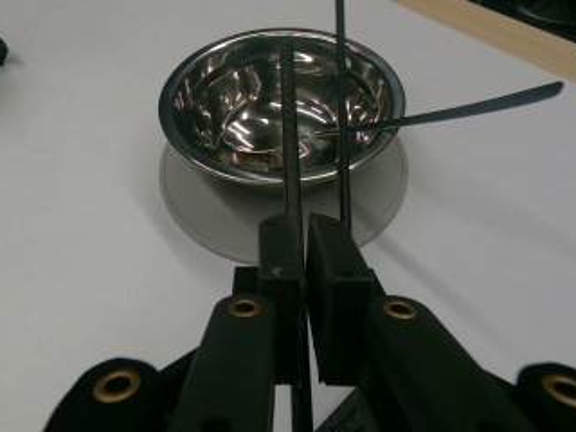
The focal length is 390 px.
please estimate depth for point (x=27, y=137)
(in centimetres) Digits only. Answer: 27.2
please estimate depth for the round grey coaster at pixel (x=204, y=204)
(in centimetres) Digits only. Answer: 23.4
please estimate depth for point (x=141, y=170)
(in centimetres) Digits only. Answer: 25.5
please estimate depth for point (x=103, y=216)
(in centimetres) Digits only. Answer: 23.3
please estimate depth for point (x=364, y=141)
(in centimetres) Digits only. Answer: 21.3
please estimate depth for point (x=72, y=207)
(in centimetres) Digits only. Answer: 23.6
